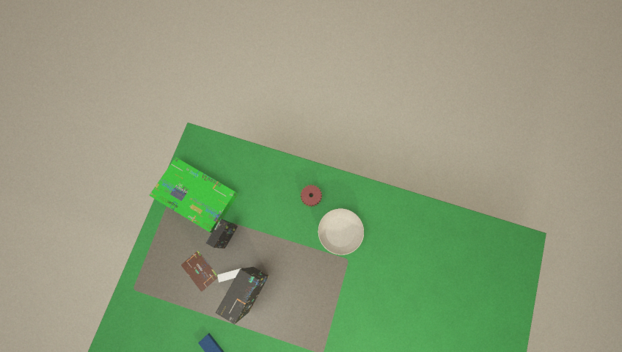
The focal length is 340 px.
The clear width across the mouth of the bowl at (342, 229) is 4.3 inches.
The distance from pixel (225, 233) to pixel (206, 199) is 4.4 inches.
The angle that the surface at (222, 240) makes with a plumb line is 0 degrees.
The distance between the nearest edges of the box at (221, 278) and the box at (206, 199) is 4.0 inches.
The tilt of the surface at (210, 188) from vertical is 90 degrees.
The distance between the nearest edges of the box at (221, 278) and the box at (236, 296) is 0.3 inches.
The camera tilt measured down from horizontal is 77 degrees.
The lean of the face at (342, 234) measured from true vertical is 90 degrees.
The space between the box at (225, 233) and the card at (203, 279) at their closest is 1.8 inches.
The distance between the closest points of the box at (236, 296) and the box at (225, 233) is 3.4 inches.
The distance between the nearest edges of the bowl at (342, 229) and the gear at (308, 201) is 1.4 inches.
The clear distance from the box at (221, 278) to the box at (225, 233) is 2.3 inches.
